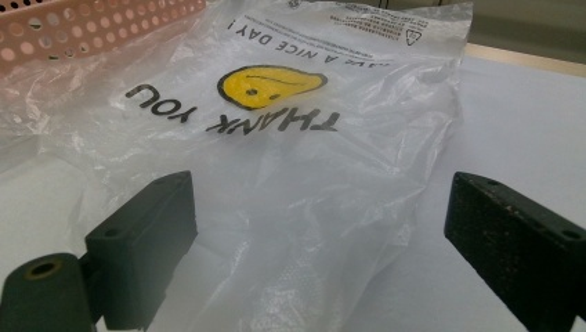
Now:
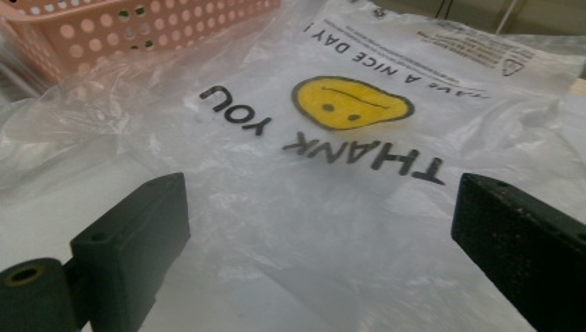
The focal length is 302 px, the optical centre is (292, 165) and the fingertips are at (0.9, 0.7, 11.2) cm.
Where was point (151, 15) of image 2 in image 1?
[66, 24]
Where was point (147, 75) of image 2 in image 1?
[67, 79]
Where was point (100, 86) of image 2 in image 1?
[15, 92]
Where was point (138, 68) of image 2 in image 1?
[57, 73]
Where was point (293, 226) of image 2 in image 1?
[211, 191]
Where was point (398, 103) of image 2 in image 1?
[314, 79]
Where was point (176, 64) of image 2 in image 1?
[98, 67]
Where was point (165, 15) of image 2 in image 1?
[82, 23]
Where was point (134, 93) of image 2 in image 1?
[54, 96]
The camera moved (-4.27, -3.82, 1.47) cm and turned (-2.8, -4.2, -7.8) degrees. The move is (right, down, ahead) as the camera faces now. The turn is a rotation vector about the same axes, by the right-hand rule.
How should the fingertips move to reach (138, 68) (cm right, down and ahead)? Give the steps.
Same point in image 1: (57, 73)
Lens distortion: small
Without the rotation = (57, 73) rotated by (2.8, 4.2, 7.8) degrees = (102, 33)
Disparity in x = 102 - 138 = -36 px
Pixels from centre = 102 - 292 = -190 px
Depth = (focal length * move right - pixels from centre * move ahead) / disparity = (302 * (-4.27) - (-190) * 1.47) / (-36) = (-1289.54 - (-279.3)) / (-36) = -1010.24 / (-36) = 28.1 cm
Right of the camera = (x - centre x) * depth / focal length = (138 - 292) * 28.1 / 302 = -14.3 cm
Down from the camera = (y - centre y) * depth / focal length = (68 - 165) * 28.1 / 302 = -9.0 cm
Offset = (right, down, depth) - fingertips = (-14.3, -9.0, 28.1) - (0.9, 0.7, 11.2) = (-15.2, -9.7, 16.9) cm
If I closed now, would that point be between the fingertips? no
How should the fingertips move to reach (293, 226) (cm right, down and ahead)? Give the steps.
Same point in image 1: (211, 191)
Lens distortion: small
Without the rotation = (211, 191) rotated by (2.8, 4.2, 7.8) degrees = (233, 166)
Disparity in x = 233 - 293 = -60 px
Pixels from centre = 233 - 292 = -59 px
Depth = (focal length * move right - pixels from centre * move ahead) / disparity = (302 * (-4.27) - (-59) * 1.47) / (-60) = (-1289.54 - (-86.73)) / (-60) = -1202.81 / (-60) = 20.0 cm
Right of the camera = (x - centre x) * depth / focal length = (293 - 292) * 20.0 / 302 = 0.1 cm
Down from the camera = (y - centre y) * depth / focal length = (226 - 165) * 20.0 / 302 = 4.0 cm
Offset = (right, down, depth) - fingertips = (0.1, 4.0, 20.0) - (0.9, 0.7, 11.2) = (-0.8, 3.3, 8.8) cm
If I closed now, would that point be between the fingertips? no
